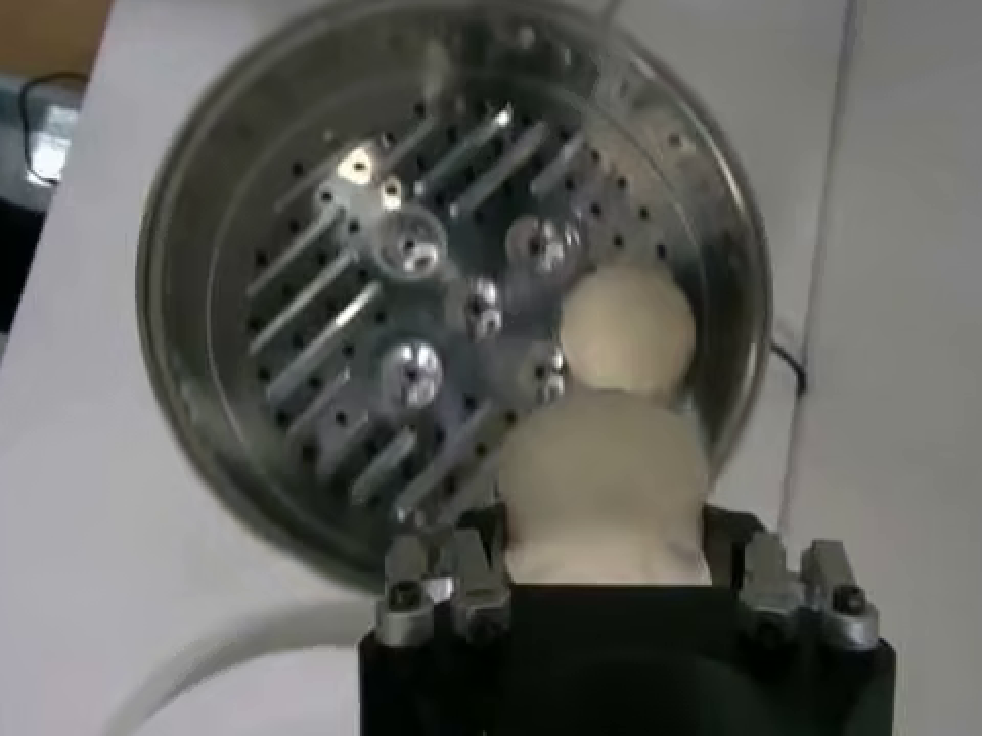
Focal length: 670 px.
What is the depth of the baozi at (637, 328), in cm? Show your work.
Physical size ≈ 7.4 cm
Edges: (561, 315), (694, 338)
Size in pixels = √((694 - 561)² + (338 - 315)²) = 135 px
Depth = focal length × physical size / size in pixels = 670 × 7.4 / 135 = 36.7 cm
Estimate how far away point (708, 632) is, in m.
0.150
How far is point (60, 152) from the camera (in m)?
0.998
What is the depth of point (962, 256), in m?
0.617
